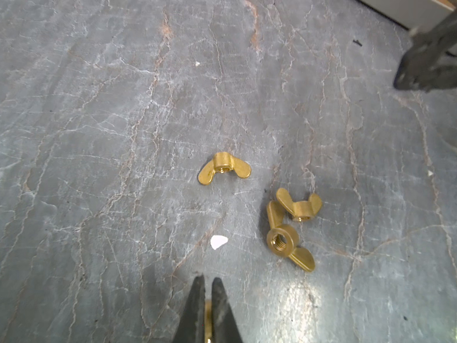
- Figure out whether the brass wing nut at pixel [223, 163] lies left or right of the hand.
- Right
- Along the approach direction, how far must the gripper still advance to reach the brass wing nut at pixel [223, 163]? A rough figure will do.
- 3 inches
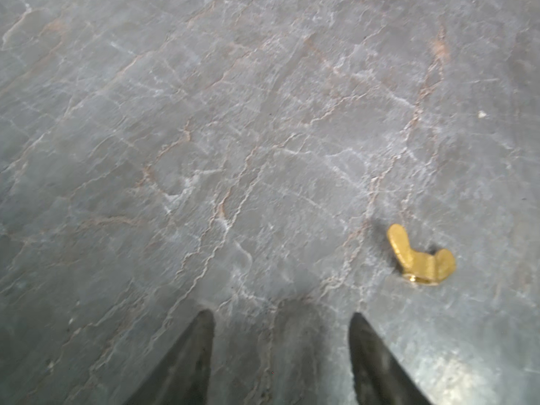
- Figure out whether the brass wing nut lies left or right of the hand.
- Right
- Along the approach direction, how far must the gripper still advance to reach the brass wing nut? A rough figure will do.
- 1 inch
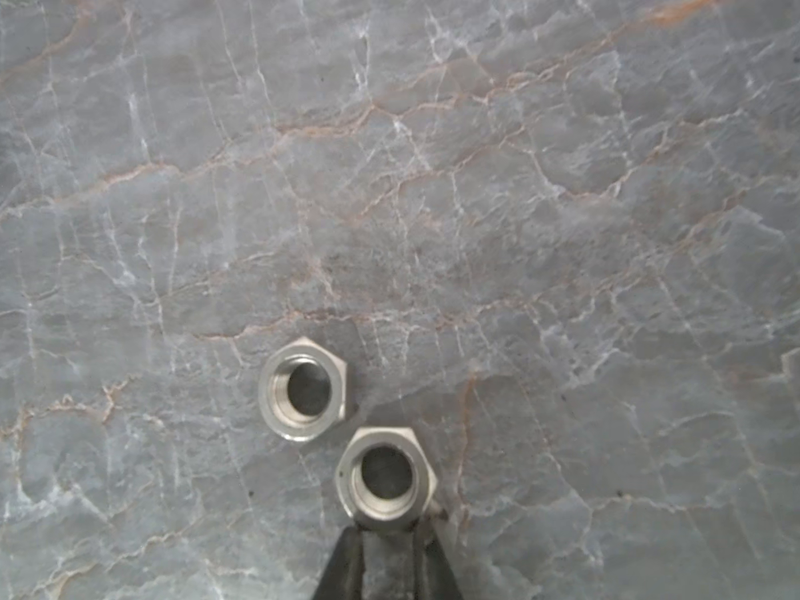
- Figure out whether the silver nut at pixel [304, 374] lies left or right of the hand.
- Left
